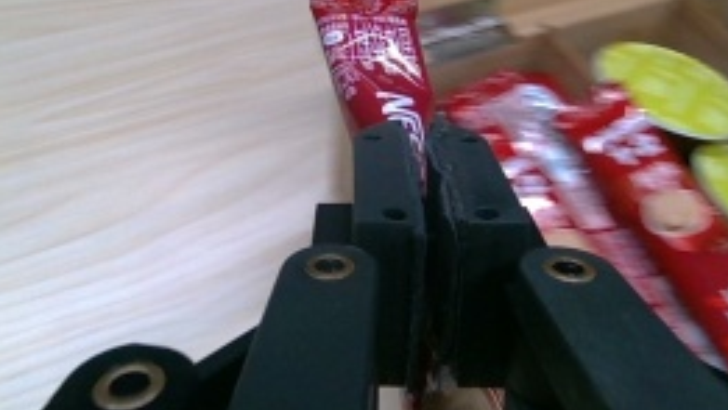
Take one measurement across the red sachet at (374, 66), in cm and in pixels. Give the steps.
Real span ≈ 1.8 cm
Endpoints: (334, 74), (422, 58)
Apparent span = √((422 - 334)² + (74 - 58)²) = 89 px
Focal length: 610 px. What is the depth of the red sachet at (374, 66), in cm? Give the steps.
Distance = focal length × real span / apparent span = 610 × 1.8 / 89 = 12.3 cm
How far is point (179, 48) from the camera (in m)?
0.313
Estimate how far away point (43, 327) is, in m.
0.215
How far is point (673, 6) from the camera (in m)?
0.251
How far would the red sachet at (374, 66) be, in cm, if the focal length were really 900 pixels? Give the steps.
Distance = focal length × real span / apparent span = 900 × 1.8 / 89 = 18.2 cm
